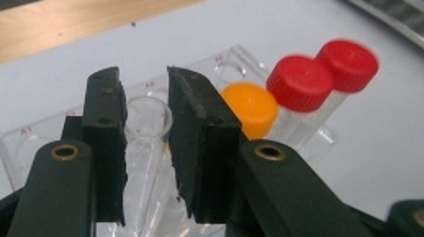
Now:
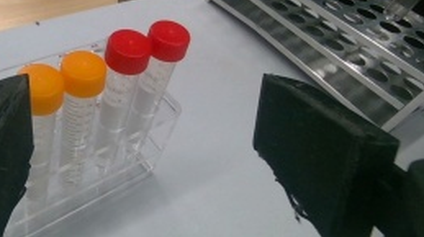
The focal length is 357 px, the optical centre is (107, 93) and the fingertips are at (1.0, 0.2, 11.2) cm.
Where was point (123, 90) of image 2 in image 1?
[285, 127]
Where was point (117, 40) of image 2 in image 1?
[288, 69]
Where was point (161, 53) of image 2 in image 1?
[342, 84]
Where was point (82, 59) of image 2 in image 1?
[246, 94]
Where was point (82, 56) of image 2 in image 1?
[245, 90]
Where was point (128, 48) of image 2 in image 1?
[304, 80]
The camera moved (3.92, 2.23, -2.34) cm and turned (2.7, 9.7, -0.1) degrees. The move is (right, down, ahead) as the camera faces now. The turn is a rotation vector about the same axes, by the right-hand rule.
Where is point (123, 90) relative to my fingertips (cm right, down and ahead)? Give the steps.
Match in image 1: (285, 127)
Lens distortion: small
With the camera's turn undone = (285, 127) rotated by (-2.7, -9.7, 0.1) degrees = (215, 142)
Shift in x = 215 - 123 = 92 px
Pixels from centre = 215 - 107 = 108 px
Depth = (focal length · move right - pixels from centre · move ahead) / shift = (357 · 3.92 - 108 · (-2.34)) / 92 = (1399.44 - (-252.72)) / 92 = 1652.16 / 92 = 18.0 cm
Right of the camera = (x - centre x) · depth / focal length = (123 - 107) · 18.0 / 357 = 0.8 cm
Down from the camera = (y - centre y) · depth / focal length = (90 - 93) · 18.0 / 357 = -0.2 cm
Offset = (right, down, depth) - fingertips = (0.8, -0.2, 18.0) - (1.0, 0.2, 11.2) = (-0.2, -0.4, 6.8) cm
Is that point where the fingertips would close? no
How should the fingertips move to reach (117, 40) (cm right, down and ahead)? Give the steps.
Match in image 1: (288, 69)
Lens distortion: small
With the camera's turn undone = (288, 69) rotated by (-2.7, -9.7, 0.1) degrees = (217, 87)
Shift in x = 217 - 117 = 100 px
Pixels from centre = 217 - 107 = 110 px
Depth = (focal length · move right - pixels from centre · move ahead) / shift = (357 · 3.92 - 110 · (-2.34)) / 100 = (1399.44 - (-257.4)) / 100 = 1656.84 / 100 = 16.6 cm
Right of the camera = (x - centre x) · depth / focal length = (117 - 107) · 16.6 / 357 = 0.5 cm
Down from the camera = (y - centre y) · depth / focal length = (40 - 93) · 16.6 / 357 = -2.5 cm
Offset = (right, down, depth) - fingertips = (0.5, -2.5, 16.6) - (1.0, 0.2, 11.2) = (-0.5, -2.7, 5.4) cm
Is that point where the fingertips would close? no
